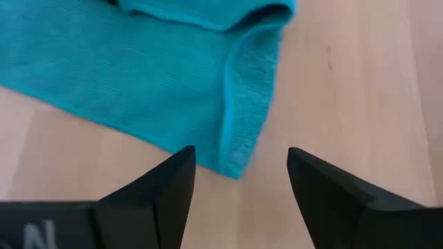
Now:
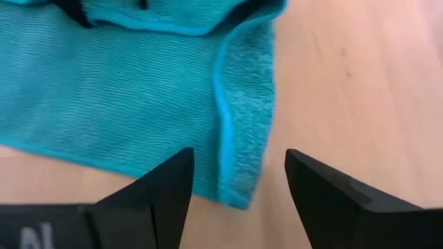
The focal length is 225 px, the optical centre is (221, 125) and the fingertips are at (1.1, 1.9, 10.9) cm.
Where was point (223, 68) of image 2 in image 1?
[233, 64]
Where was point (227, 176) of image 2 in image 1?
[225, 153]
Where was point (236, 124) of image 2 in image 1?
[237, 113]
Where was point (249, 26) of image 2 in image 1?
[261, 30]
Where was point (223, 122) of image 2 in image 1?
[227, 110]
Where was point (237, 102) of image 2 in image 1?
[240, 94]
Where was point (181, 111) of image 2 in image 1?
[193, 94]
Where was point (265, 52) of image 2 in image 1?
[271, 53]
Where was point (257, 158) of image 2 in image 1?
[250, 141]
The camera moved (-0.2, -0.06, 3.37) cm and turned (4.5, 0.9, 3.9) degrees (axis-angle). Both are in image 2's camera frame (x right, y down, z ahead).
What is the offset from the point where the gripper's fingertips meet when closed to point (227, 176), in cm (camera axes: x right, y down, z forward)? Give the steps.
Same point in image 1: (225, 153)
Lens distortion: small
Corrected for the turn = (225, 153) rotated by (-4.5, -0.9, -3.9) degrees = (224, 171)
Shift in y = 171 - 176 = -5 px, too small to triangulate
Depth: about 11.3 cm
Right of the camera = (x - centre x) * depth / focal length = (227 - 221) * 11.3 / 225 = 0.3 cm
Down from the camera = (y - centre y) * depth / focal length = (176 - 125) * 11.3 / 225 = 2.6 cm
Offset = (right, down, depth) - fingertips = (0.3, 2.6, 11.3) - (1.1, 1.9, 10.9) = (-0.8, 0.7, 0.4) cm
Would the fingertips close on that exact spot? yes
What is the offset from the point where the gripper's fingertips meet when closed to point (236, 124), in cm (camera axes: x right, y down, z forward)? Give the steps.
Same point in image 1: (237, 113)
Lens distortion: small
Corrected for the turn = (237, 113) rotated by (-4.5, -0.9, -3.9) degrees = (233, 130)
Shift in y = 130 - 124 = 6 px, too small to triangulate
Depth: about 12.2 cm
Right of the camera = (x - centre x) * depth / focal length = (236 - 221) * 12.2 / 225 = 0.8 cm
Down from the camera = (y - centre y) * depth / focal length = (124 - 125) * 12.2 / 225 = -0.1 cm
Offset = (right, down, depth) - fingertips = (0.8, -0.1, 12.2) - (1.1, 1.9, 10.9) = (-0.3, -2.0, 1.3) cm
Would the fingertips close on that exact spot? no
